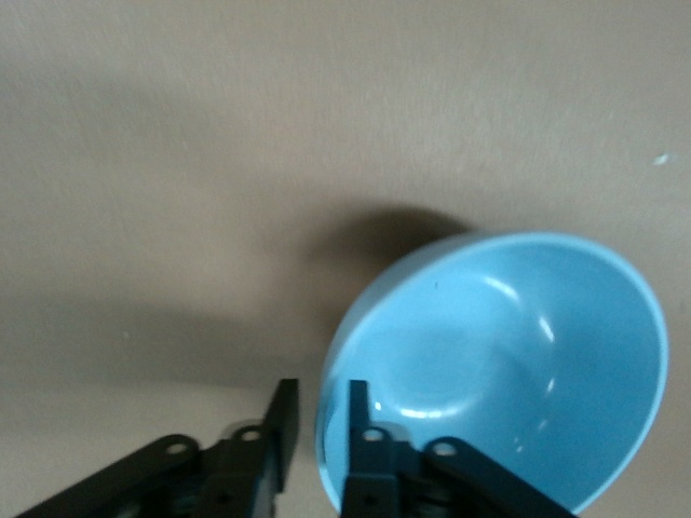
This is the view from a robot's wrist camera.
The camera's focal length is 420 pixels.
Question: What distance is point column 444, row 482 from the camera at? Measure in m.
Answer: 0.102

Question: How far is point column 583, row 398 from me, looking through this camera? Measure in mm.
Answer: 181

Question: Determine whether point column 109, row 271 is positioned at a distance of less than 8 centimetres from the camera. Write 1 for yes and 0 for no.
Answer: 0

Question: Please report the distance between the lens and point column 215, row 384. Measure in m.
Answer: 0.179

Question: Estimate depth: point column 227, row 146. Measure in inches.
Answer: 5.9

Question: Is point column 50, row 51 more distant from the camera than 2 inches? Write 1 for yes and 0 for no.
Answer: 1

